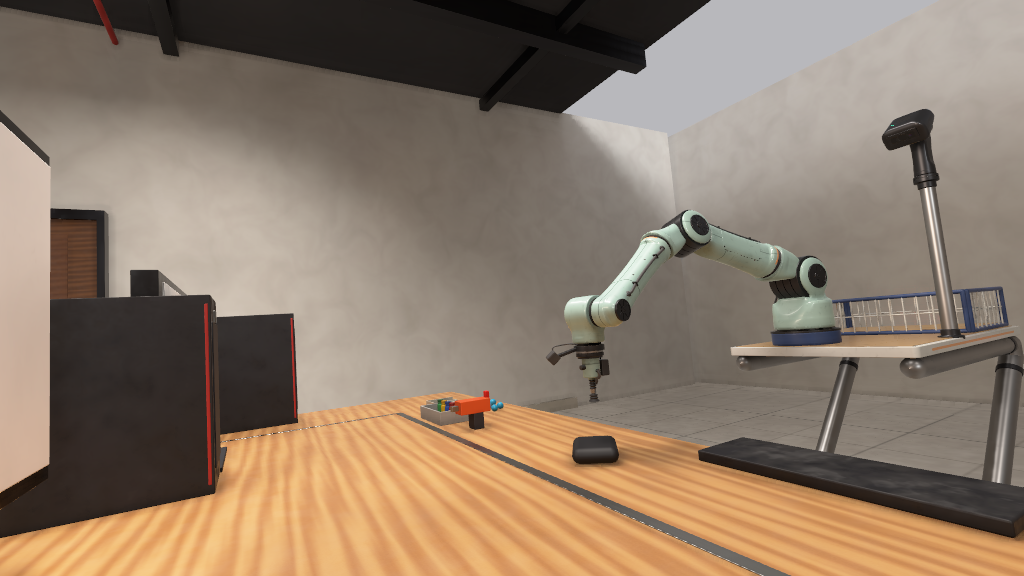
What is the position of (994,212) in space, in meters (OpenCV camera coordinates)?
(4.518, -0.707, 4.369)

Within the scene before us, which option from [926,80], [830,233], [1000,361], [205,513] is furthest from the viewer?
[830,233]

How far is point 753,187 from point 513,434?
6346mm

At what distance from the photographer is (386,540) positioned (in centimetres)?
70.2

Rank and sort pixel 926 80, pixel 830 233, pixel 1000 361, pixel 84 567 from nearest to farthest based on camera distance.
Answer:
pixel 84 567, pixel 1000 361, pixel 926 80, pixel 830 233

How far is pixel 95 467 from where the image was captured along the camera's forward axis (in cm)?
91.1

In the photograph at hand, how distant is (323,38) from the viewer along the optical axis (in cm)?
447.2

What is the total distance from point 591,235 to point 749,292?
235.1cm

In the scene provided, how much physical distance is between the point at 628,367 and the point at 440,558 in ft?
20.41

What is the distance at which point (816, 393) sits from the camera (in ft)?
18.50

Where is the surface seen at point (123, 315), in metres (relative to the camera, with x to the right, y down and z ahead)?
(-0.798, 0.056, 0.958)

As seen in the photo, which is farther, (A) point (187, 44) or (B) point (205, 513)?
(A) point (187, 44)

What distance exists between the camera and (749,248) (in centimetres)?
125.6

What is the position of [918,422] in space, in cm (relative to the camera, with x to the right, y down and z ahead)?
(348.0, 115.1, 399.4)

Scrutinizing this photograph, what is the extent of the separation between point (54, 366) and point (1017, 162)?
6.53 meters

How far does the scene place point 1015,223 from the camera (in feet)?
13.95

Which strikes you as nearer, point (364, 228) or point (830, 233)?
point (364, 228)

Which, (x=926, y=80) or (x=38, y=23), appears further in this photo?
(x=926, y=80)

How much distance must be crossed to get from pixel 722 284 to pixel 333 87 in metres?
5.76

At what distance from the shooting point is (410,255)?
5.19 metres

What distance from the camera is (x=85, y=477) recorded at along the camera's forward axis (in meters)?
0.90

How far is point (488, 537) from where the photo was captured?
685 mm

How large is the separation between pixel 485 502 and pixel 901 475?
67.4 centimetres
